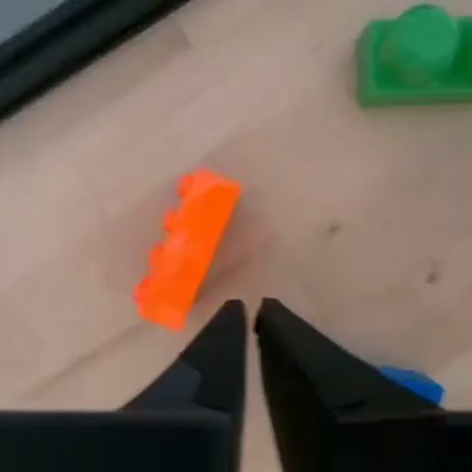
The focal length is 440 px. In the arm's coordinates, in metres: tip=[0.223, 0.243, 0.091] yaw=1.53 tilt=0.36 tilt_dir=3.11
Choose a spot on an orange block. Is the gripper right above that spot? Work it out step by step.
Orange block: pixel (189, 248)
Going straight down, the gripper lands at: (232, 291)
Error right in the picture: about -0.019 m
Error up in the picture: about 0.020 m
Picture right, in the arm's axes = (cos(yaw), sin(yaw)) = (cos(1.53), sin(1.53)) = (0.041, 0.999)
Picture up, in the arm's axes = (-sin(yaw), cos(yaw)) = (-0.999, 0.041)
Move = error right * picture right + error up * picture up = -0.019 * (0.041, 0.999) + 0.020 * (-0.999, 0.041) = (-0.021, -0.018) m
Goal = tip + move = (0.223, 0.243) + (-0.021, -0.018) = (0.202, 0.225) m
Length of the move = sqrt((-0.021)^2 + (-0.018)^2) = 0.028 m
Lined up (within 0.02 m)? 0.028 >= 0.02, so no
